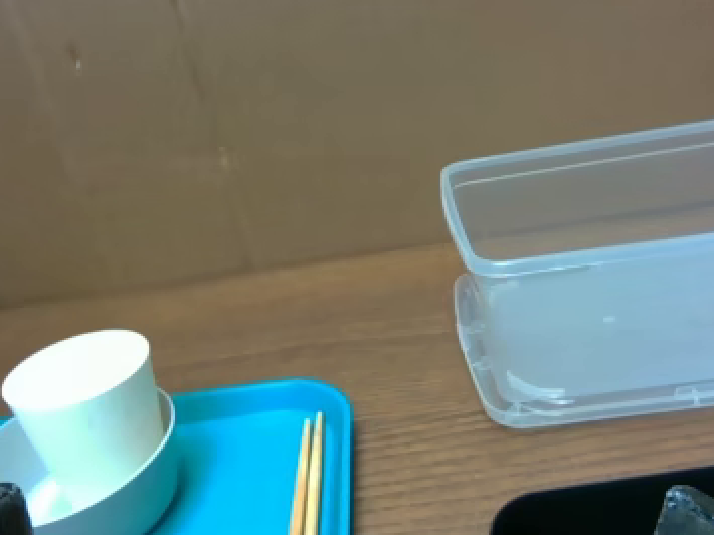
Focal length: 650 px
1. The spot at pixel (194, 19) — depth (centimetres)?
The z-distance from the camera to the spot at pixel (194, 19) is 54.9 centimetres.
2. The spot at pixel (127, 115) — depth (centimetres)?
The z-distance from the camera to the spot at pixel (127, 115) is 58.6 centimetres.
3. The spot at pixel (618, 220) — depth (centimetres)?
The z-distance from the camera to the spot at pixel (618, 220) is 50.2 centimetres.
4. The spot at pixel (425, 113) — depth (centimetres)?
The z-distance from the camera to the spot at pixel (425, 113) is 58.0 centimetres.
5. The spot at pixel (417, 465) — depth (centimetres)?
The z-distance from the camera to the spot at pixel (417, 465) is 36.2 centimetres.
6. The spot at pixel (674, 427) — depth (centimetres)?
The z-distance from the camera to the spot at pixel (674, 427) is 35.5 centimetres.
